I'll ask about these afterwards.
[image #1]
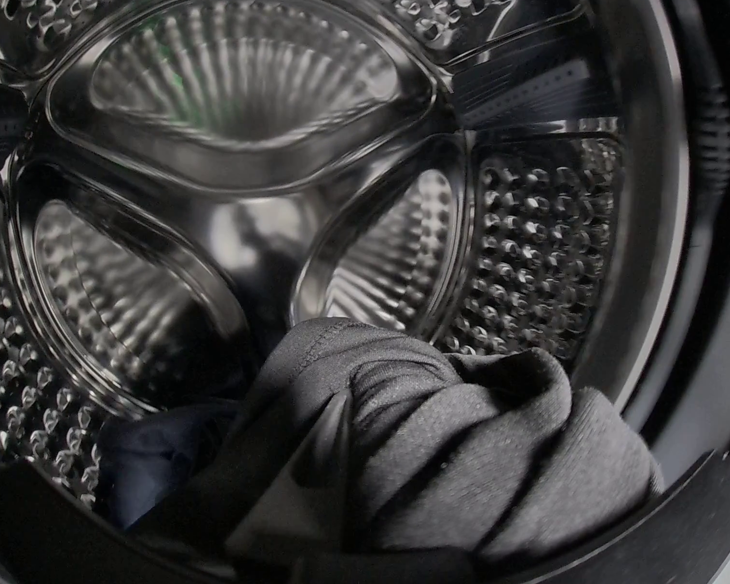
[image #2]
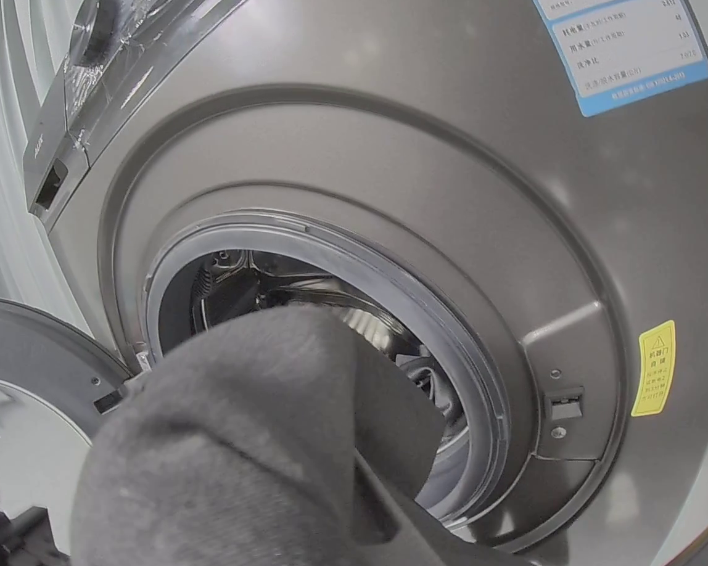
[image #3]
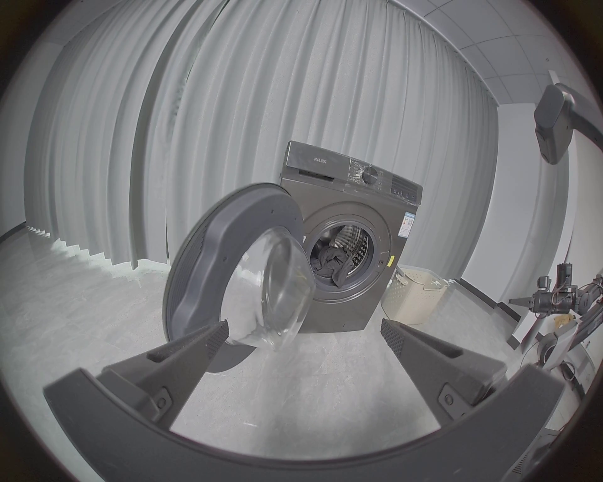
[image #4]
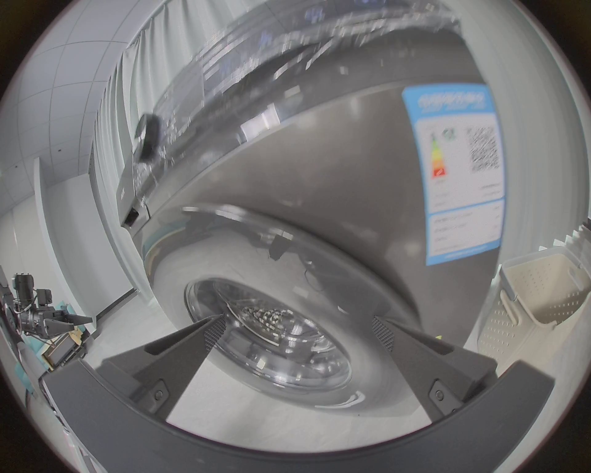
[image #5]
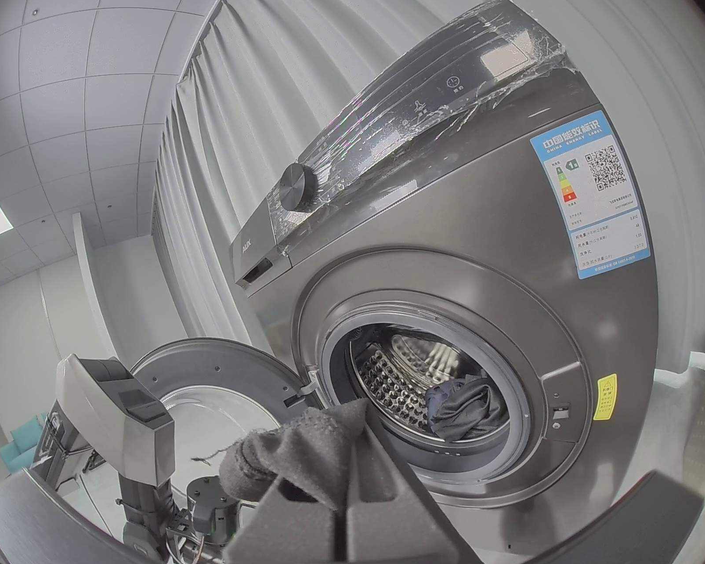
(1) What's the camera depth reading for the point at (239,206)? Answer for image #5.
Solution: Roughly 120.8 cm from the viewpoint.
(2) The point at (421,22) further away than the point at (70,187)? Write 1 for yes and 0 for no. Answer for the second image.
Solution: 0
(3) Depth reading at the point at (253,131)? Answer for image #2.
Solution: The camera is 15.4 cm from the point at (253,131).
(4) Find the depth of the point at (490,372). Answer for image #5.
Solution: Depth: 20.2 cm.
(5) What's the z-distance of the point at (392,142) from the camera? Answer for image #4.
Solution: It's about 6.9 cm away.
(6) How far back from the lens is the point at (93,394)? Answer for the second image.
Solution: 26.4 cm.
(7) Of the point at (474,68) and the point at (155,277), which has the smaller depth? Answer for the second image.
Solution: The point at (474,68), I think.
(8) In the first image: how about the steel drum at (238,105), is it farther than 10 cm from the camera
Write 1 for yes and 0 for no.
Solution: 1
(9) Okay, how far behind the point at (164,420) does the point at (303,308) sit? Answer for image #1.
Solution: Depth difference is 9.5 cm.
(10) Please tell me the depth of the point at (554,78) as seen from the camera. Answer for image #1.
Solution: 11.0 cm, roughly.
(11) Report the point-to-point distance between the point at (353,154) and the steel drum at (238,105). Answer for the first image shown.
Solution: 10.3 cm or so.
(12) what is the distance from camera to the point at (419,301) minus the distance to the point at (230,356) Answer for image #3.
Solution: By about 57.6 cm.
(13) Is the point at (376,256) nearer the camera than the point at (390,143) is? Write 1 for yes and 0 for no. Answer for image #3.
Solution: 1
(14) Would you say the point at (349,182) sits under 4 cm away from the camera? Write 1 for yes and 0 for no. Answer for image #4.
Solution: 0
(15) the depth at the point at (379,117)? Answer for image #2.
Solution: Looks like 12.9 cm.
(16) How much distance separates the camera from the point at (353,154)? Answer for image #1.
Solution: Depth: 19.5 cm.
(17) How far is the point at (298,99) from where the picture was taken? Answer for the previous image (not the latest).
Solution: Its depth is about 7.4 cm.
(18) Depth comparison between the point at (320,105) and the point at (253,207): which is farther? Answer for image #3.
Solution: the point at (320,105)
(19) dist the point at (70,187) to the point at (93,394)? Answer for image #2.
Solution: Just about 22.4 cm.
